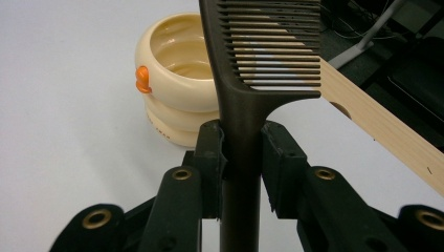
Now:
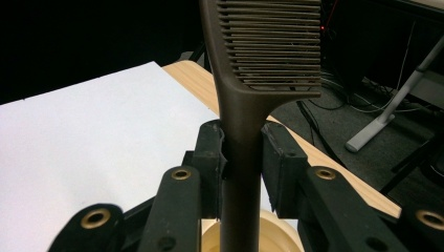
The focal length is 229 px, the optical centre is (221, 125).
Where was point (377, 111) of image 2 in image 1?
[357, 38]
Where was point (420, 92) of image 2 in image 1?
[402, 17]
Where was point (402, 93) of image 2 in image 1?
[383, 18]
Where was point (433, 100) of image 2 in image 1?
[411, 25]
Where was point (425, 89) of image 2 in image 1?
[407, 13]
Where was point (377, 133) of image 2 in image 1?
[353, 59]
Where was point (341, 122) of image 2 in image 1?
[322, 46]
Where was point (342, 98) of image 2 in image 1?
[328, 22]
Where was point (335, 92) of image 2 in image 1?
[321, 17]
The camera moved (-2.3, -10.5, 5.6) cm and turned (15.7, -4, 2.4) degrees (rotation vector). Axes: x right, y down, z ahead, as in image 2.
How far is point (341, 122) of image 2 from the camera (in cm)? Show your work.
Same point in image 1: (322, 46)
Lens distortion: small
With the camera's turn undone = (322, 46) rotated by (-15.7, 4, -2.4) degrees = (333, 106)
Parallax in y = 106 - 122 = -16 px
Pixels from centre = 106 - 125 = -19 px
Depth = (focal length · move down - pixels from centre · move ahead) / parallax = (229 · (-10.5) - (-19) · 5.6) / (-16) = (-2404.5 - (-106.4)) / (-16) = -2298.1 / (-16) = 143.6 cm
